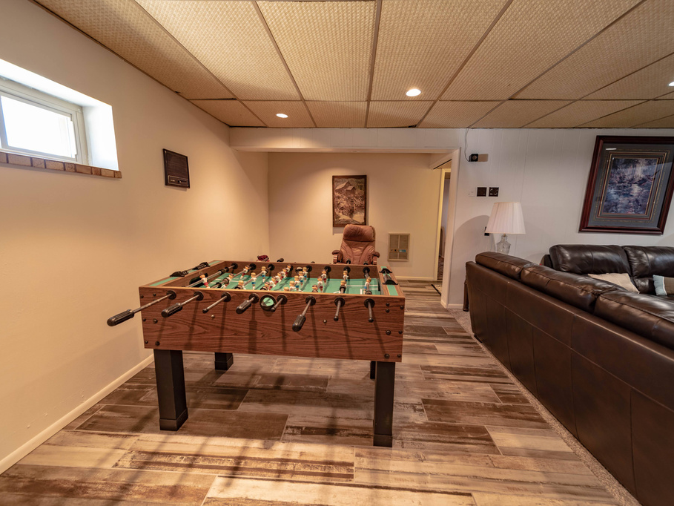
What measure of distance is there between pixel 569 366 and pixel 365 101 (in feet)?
8.36

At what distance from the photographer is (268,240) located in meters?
4.98

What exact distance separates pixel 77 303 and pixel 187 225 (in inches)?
43.5

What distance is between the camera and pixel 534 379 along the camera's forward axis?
1.64 metres

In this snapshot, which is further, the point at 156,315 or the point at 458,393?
the point at 458,393

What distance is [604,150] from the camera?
2.99 m

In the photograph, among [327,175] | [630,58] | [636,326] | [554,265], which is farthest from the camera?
[327,175]

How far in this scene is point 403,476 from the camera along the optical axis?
122cm

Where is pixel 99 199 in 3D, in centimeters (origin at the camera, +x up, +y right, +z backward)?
(35, -156, -170)

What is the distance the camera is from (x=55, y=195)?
147 centimetres

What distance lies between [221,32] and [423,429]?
2.65 m

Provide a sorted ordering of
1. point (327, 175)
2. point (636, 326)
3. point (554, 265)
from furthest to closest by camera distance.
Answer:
point (327, 175), point (554, 265), point (636, 326)

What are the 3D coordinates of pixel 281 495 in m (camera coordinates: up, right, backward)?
(-1.11, -0.25, -1.14)

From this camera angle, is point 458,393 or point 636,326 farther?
point 458,393

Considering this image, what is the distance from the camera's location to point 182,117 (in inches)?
95.2

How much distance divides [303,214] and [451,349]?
3.47 m

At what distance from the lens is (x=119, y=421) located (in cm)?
157

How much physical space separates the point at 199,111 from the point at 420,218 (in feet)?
12.1

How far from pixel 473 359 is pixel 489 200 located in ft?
6.85

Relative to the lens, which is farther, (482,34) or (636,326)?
(482,34)

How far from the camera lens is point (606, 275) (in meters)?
2.58

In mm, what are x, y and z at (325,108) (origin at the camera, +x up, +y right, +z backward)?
(1507, -113, -2618)

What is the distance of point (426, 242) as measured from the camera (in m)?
4.69
